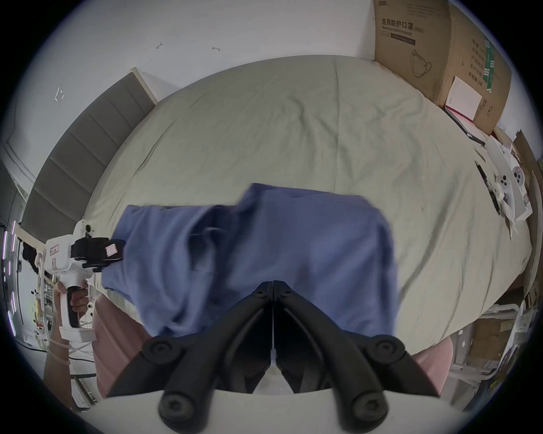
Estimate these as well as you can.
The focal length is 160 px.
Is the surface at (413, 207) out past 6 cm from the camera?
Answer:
yes
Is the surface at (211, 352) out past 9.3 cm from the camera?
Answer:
no
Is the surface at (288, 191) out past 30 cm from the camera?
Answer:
no
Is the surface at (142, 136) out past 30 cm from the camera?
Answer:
yes
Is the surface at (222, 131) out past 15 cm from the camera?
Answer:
yes
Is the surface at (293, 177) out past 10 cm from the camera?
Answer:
yes
